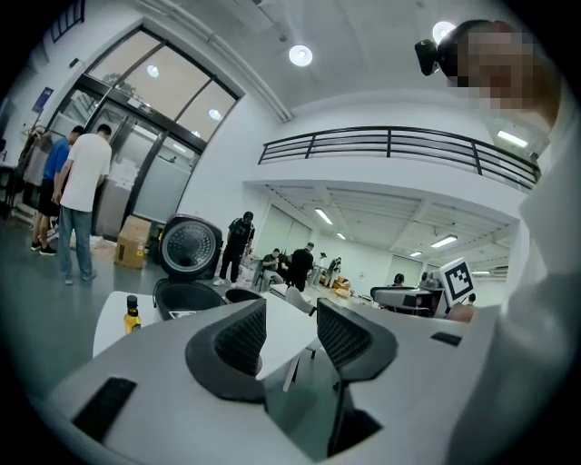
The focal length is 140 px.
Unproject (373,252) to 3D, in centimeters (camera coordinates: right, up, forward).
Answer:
(332.1, -85.5, 500.6)

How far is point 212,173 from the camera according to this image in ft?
8.94

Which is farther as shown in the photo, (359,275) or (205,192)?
(359,275)

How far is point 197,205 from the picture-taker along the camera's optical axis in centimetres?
264.4

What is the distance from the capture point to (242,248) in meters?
2.48

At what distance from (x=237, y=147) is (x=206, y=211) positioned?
1.75 m

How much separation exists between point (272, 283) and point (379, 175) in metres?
3.32

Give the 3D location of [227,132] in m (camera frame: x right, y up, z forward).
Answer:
(-1.526, 2.392, 2.682)

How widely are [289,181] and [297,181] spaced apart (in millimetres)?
188

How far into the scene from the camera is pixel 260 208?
396.5 centimetres

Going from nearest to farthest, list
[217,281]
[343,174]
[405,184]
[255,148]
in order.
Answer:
[405,184], [343,174], [217,281], [255,148]

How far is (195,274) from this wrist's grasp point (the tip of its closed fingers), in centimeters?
62.7

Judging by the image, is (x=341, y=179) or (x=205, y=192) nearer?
(x=341, y=179)

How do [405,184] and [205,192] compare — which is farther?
[205,192]

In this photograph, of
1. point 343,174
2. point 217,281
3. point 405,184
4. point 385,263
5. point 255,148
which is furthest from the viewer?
point 385,263

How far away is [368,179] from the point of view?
1.67 metres

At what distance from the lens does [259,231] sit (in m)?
4.12

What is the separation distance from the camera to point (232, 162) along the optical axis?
3.00 metres

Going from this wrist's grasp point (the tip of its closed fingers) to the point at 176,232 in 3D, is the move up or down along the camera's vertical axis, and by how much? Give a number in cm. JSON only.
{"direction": "up", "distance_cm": 5.2}

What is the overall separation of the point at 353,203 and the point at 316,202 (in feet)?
3.83

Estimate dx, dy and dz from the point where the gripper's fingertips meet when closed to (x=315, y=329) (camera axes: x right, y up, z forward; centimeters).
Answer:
(15.4, -59.6, 68.2)

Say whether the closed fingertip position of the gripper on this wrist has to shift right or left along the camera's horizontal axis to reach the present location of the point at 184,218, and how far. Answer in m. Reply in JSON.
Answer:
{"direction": "left", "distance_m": 0.412}

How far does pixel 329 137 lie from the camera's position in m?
2.37

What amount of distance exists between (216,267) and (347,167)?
2.96 metres

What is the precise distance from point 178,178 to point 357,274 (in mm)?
6482

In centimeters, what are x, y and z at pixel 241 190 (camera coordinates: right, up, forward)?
(-128.1, 108.4, 337.3)

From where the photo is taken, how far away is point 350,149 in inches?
82.09
